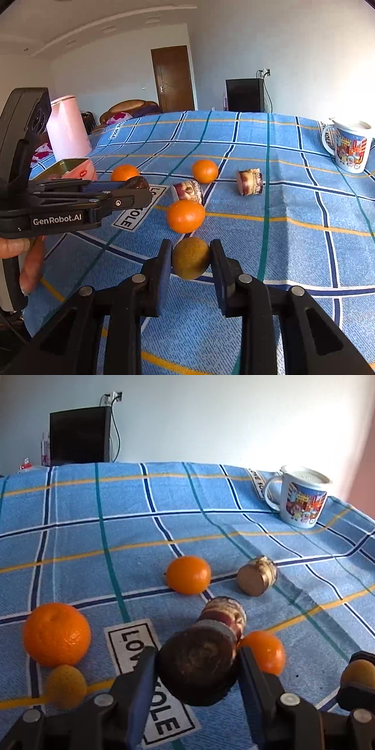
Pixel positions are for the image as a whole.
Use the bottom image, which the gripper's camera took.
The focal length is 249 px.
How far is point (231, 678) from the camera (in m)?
0.11
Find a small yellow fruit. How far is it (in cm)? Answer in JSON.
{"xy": [66, 684], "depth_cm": 12.0}
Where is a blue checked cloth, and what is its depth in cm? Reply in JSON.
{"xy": [123, 524], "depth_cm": 31.3}
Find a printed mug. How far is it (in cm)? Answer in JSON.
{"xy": [303, 502], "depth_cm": 37.9}
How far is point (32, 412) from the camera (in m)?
1.71
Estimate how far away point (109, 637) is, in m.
0.17
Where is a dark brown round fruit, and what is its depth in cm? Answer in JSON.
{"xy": [200, 668], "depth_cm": 10.7}
